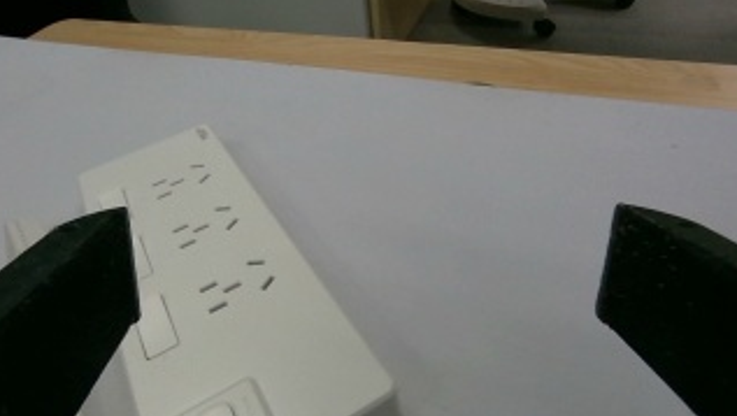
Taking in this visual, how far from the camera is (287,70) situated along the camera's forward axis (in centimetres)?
40.5

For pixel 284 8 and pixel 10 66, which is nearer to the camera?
pixel 10 66

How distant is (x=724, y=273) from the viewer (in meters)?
0.076

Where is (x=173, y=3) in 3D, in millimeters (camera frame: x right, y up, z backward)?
(-617, 647, -1523)

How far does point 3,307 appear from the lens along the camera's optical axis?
0.191 ft

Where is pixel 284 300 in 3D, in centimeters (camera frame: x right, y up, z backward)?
(-3.5, -3.8, -20.8)

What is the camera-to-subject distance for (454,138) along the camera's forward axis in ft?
1.053

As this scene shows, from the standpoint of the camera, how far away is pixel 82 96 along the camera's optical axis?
1.343ft

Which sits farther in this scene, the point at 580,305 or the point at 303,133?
the point at 303,133

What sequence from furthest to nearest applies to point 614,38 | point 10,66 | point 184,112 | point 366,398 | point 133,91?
1. point 614,38
2. point 10,66
3. point 133,91
4. point 184,112
5. point 366,398

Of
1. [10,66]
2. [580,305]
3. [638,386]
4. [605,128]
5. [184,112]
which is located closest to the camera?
[638,386]

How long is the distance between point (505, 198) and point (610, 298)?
0.184 meters

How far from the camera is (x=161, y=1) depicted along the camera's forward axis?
5.000 feet

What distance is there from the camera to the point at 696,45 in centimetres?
154.0

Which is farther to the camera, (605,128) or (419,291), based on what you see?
(605,128)

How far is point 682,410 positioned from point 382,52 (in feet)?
1.144

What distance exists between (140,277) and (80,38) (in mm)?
463

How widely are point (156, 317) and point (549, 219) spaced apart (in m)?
0.193

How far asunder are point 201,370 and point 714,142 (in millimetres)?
294

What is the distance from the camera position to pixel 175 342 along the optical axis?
0.197m

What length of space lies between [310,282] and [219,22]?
152.0cm

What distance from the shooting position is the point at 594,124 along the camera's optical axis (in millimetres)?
319

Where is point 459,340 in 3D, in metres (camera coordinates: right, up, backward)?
(0.037, -0.055, -0.218)
